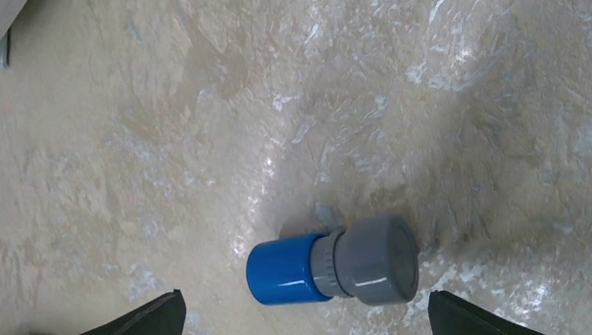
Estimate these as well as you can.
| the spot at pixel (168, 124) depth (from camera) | 8 in |
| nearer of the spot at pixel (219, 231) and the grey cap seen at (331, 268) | the grey cap seen at (331, 268) |
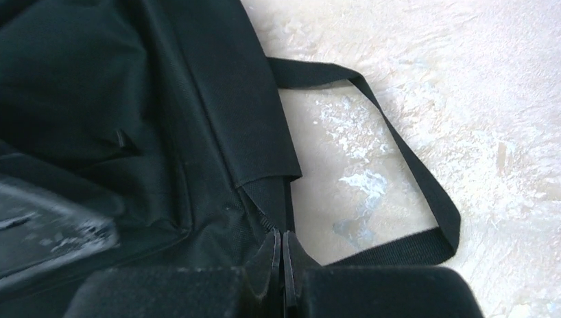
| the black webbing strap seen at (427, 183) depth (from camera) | 8 in |
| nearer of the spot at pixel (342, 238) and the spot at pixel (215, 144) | the spot at pixel (215, 144) |
